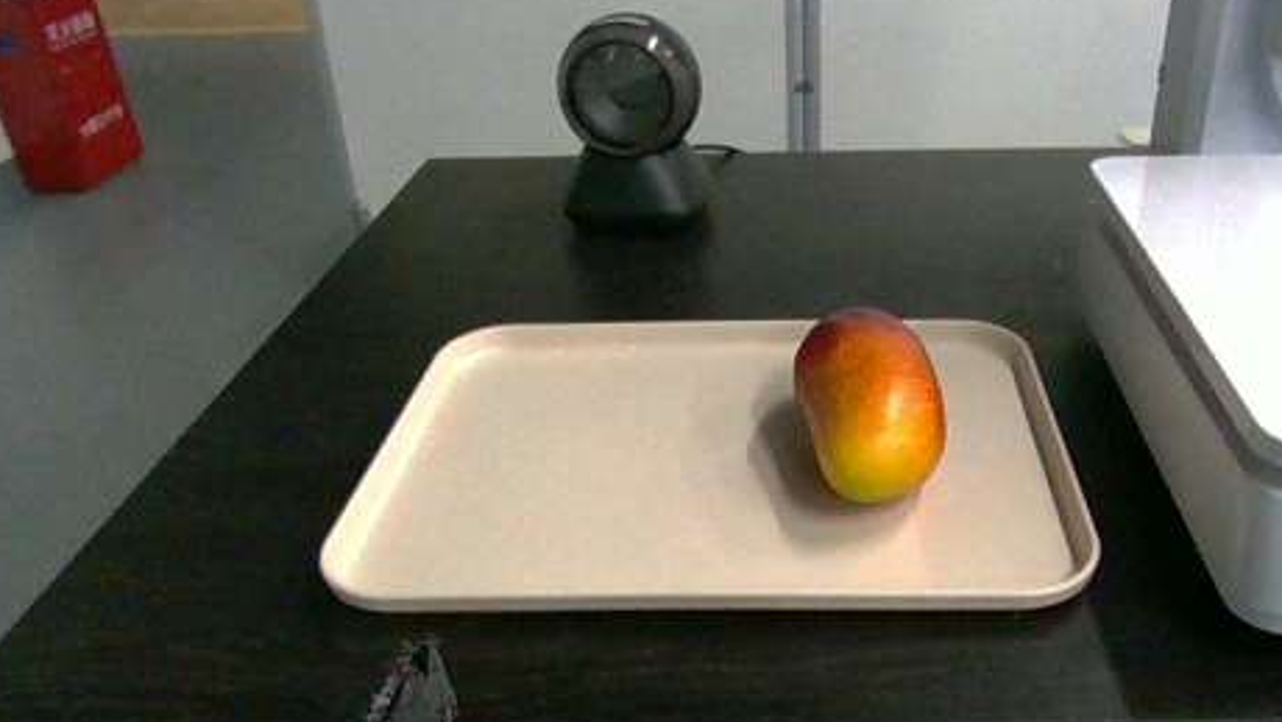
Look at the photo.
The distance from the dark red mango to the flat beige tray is 123 mm.
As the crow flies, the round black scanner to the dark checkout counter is 393 mm.
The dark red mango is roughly 57 mm across.
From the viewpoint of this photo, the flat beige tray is 476 mm away.
